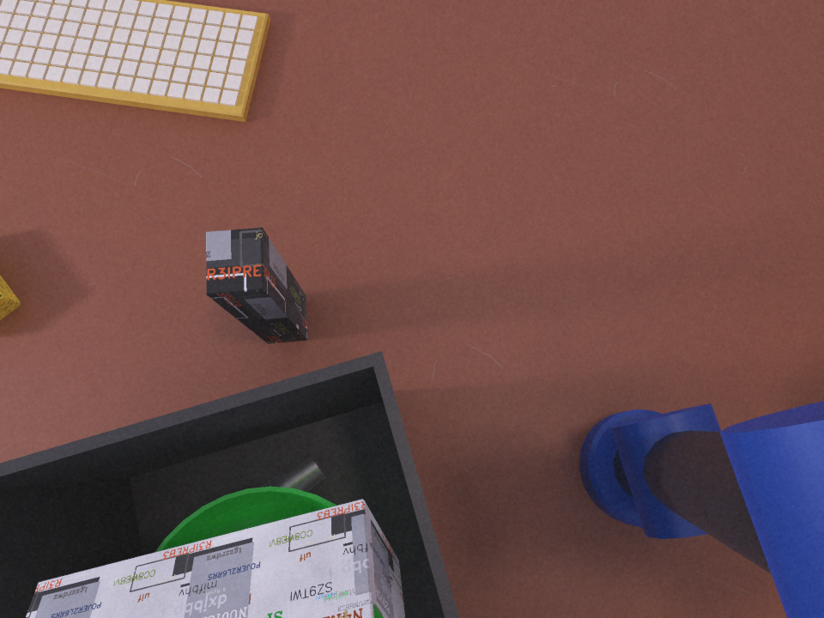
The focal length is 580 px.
**Is the box at [255, 284] more in the foreground than the point at [88, 614]? Answer yes or no.**
No.

**Say the depth of the point at [446, 473]. No need to be exact.**
0.54 m.

**the point at [126, 108] vs the point at [439, 560], which is further away**
The point at [126, 108].

**How far from the camera would you say the point at [188, 159] is? No need to be exact.**
0.62 m.

**How far off is the point at [231, 257] from whoever took this picture? No need to be exact.**
0.40 m.

**how far apart the box at [255, 284] and the point at [446, 473]
No need to be exact.**
0.26 m.

**How long would a straight line from the point at [123, 112] to the point at [88, 614] be? No need to be exact.**
0.52 m.

